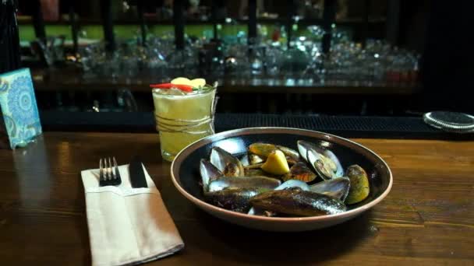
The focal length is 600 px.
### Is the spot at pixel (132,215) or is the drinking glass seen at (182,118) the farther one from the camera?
The drinking glass seen at (182,118)

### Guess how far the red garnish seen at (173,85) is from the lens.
800 millimetres

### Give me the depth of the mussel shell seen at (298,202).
615 millimetres

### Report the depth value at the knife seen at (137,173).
750 millimetres

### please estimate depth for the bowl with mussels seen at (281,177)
715 millimetres

